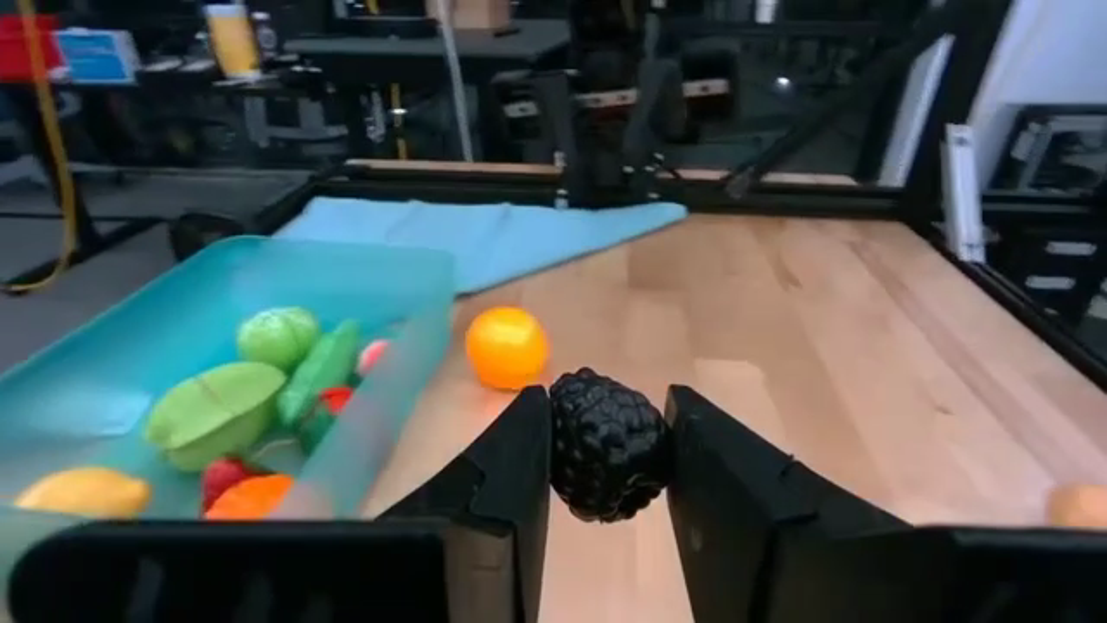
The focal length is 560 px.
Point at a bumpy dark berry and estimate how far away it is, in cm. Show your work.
Position in the image: (604, 443)
Endpoints: (610, 377), (613, 521)
Size in the image = √((613 - 610)² + (521 - 377)²) = 144 px
Actual size ≈ 2.5 cm
Depth = focal length × actual size / size in the image = 560 × 2.5 / 144 = 9.7 cm
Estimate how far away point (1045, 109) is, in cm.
281.3
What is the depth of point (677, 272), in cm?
54.2
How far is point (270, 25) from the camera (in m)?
2.05
